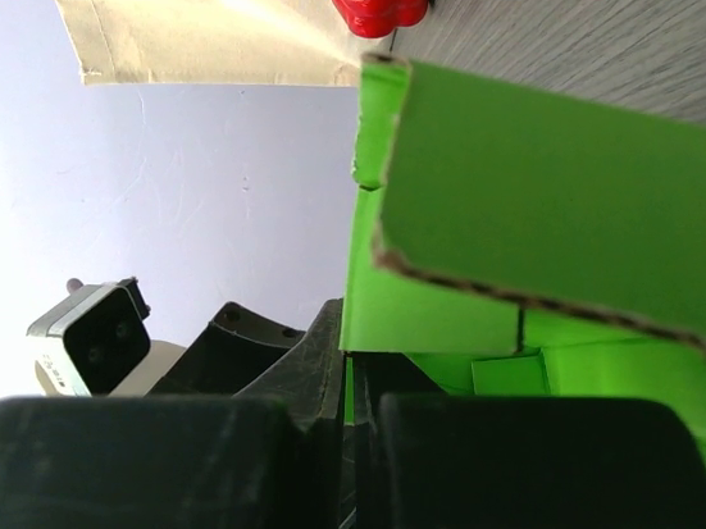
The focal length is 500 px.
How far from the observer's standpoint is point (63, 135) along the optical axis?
662mm

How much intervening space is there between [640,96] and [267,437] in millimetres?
123

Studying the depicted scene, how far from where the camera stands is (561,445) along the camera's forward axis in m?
0.033

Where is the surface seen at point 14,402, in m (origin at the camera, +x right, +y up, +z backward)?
(-0.024, -0.010, -0.035)

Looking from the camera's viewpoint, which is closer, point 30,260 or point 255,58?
point 255,58

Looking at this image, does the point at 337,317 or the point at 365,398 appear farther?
the point at 337,317

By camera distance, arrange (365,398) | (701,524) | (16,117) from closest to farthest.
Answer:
(701,524) → (365,398) → (16,117)

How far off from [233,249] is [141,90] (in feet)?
0.796

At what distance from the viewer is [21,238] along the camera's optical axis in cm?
67.3

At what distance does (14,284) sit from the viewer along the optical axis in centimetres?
68.1

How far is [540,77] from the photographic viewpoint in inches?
6.51

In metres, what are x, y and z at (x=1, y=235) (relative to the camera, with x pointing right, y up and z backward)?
(-0.470, 0.040, -0.670)

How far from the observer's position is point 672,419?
35 millimetres

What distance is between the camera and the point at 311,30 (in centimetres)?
38.2

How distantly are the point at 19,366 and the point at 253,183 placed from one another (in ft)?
1.349

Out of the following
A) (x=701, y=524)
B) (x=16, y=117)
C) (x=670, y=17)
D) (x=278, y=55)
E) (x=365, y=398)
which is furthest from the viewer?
(x=16, y=117)

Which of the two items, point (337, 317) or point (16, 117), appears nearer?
point (337, 317)

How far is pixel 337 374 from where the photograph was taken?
9.2 cm

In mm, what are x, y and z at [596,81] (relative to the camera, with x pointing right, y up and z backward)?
(67, 50, -135)

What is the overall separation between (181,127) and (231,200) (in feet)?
0.384

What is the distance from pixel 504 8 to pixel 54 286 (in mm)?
694

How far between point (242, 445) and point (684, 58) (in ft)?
0.385

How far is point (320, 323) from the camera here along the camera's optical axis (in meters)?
0.126
